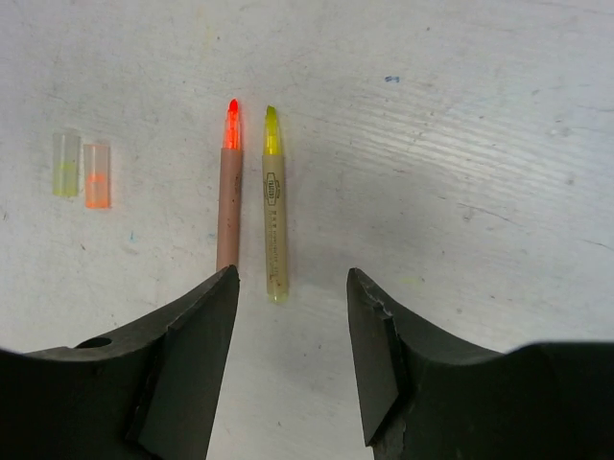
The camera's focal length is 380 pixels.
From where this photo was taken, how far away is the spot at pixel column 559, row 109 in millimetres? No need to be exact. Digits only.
169
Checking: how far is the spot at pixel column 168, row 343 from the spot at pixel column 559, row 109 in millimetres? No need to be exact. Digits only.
189
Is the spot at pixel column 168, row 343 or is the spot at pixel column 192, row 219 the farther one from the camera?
spot at pixel column 192, row 219
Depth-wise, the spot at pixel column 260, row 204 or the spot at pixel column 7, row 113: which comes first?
spot at pixel column 260, row 204
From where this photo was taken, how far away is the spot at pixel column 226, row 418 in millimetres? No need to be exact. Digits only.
238
